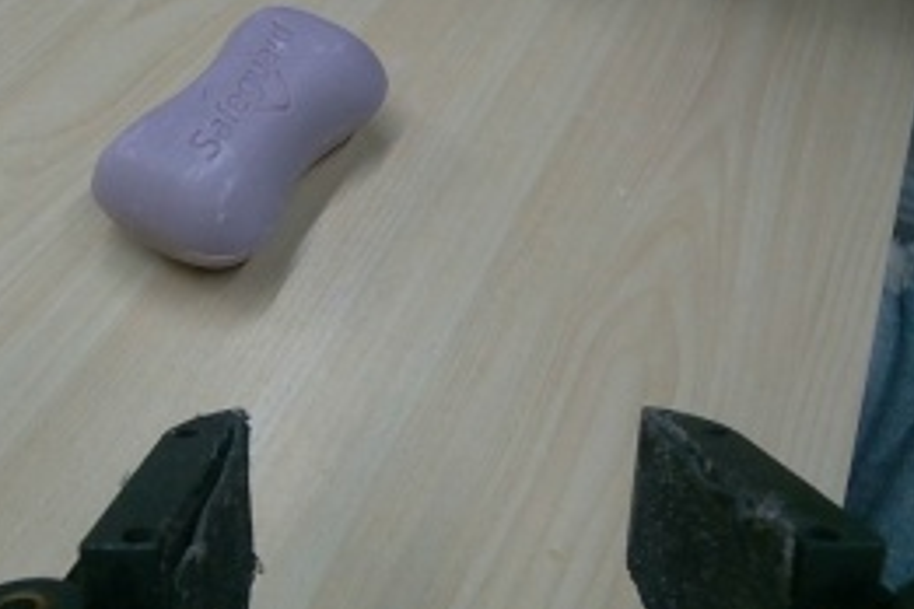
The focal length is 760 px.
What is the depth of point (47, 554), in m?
0.172
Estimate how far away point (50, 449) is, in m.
0.185
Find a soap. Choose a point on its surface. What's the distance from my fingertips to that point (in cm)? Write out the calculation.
Where the fingertips would meet: pixel (446, 460), depth ≈ 11.4 cm
Soap: pixel (239, 134), depth ≈ 19.7 cm
Forward = object depth − fingertip depth = 19.7 − 11.4 = 8.3 cm
Right of the fingertips ≈ -4.6 cm
Down from the fingertips ≈ -7.9 cm
Distance = √(forward² + right² + down²) = √(8.3² + (-4.6)² + (-7.9)²) = 12.3 cm
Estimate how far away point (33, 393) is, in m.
0.191
